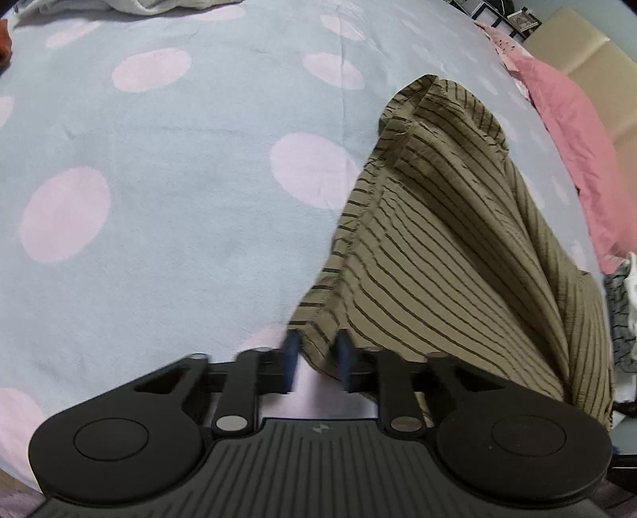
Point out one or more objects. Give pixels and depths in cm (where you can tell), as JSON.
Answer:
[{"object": "long pink pillow", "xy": [573, 132]}, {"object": "olive-tan striped crinkled garment", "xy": [445, 247], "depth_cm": 21.1}, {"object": "wide bed", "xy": [191, 132], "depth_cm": 18.1}]

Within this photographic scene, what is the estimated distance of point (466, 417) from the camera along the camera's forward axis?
5.6cm

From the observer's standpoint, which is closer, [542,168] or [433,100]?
[433,100]

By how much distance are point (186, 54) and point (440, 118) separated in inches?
9.78

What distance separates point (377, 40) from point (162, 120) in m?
0.35

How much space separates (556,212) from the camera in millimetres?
383

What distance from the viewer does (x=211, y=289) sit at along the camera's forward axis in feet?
0.51

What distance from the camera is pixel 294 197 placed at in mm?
194

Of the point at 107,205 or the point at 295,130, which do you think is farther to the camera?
the point at 295,130

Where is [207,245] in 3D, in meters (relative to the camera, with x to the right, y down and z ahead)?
(-0.065, -0.012, 0.162)

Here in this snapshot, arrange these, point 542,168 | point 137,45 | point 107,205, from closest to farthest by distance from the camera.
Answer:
point 107,205 < point 137,45 < point 542,168

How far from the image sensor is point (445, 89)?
0.800ft

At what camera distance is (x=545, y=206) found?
0.37 metres

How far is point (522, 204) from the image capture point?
0.835 ft

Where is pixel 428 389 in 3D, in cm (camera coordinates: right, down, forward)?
(3.2, 3.7, 7.9)

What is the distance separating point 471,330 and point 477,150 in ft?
0.54

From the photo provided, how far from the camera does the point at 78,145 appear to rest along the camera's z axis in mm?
145

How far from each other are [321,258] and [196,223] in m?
0.08
